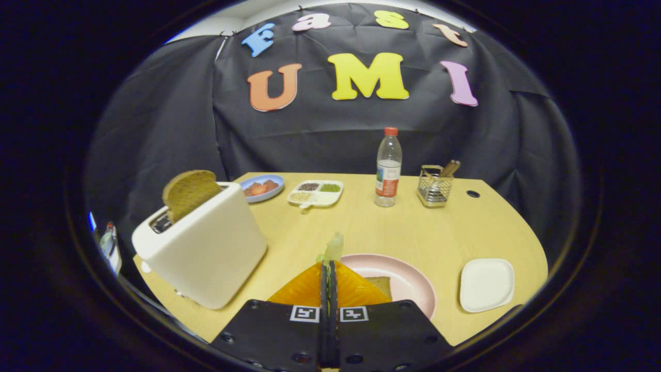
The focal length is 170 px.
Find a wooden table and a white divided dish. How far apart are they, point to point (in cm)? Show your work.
Wooden table: at (403, 227), depth ≈ 35.2 cm
White divided dish: at (316, 192), depth ≈ 52.6 cm
Gap across the image ≈ 23.2 cm
Depth gap = 52.6 − 35.2 = 17.4 cm
Distance = √(gap across the image² + depth gap²) = √(23.2² + 17.4²) = 29.0 cm
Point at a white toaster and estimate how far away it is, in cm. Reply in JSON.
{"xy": [207, 248], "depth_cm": 15.8}
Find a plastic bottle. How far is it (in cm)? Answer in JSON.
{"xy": [388, 168], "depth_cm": 39.3}
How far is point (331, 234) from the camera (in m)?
0.348
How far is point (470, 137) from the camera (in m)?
0.588
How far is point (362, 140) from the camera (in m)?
0.732
